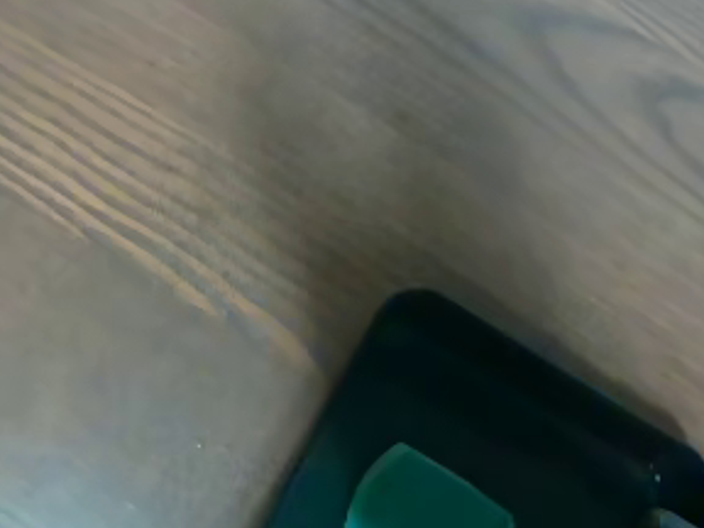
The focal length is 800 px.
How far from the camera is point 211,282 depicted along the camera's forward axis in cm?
40.0

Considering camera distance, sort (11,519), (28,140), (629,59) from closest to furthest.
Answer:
(11,519) → (28,140) → (629,59)

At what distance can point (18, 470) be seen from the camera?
356 mm

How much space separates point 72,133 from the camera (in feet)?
1.334

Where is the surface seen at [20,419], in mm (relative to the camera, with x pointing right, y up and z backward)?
(-155, -72, -362)

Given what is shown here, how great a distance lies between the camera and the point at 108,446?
1.204ft

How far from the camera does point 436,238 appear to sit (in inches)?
17.11

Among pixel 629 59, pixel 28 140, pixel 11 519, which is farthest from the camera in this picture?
pixel 629 59

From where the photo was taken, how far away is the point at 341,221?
0.425 meters

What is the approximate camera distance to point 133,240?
0.398 meters

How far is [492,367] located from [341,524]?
0.359ft

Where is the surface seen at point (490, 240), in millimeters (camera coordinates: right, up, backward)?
(75, 13, -441)

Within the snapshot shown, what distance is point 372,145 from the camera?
0.442 m

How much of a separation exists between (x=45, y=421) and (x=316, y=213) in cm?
17.1

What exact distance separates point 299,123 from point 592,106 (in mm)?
179

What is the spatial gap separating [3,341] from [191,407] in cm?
9.5

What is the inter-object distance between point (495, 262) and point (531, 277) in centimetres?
2.2

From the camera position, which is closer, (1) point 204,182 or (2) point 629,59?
(1) point 204,182

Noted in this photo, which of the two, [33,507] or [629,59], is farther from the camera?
[629,59]

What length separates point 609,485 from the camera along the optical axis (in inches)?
15.89

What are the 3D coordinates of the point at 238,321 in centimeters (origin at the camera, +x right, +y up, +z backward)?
(-5.8, -2.9, -39.7)

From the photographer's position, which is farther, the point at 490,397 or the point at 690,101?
the point at 690,101

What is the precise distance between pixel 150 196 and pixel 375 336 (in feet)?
0.446
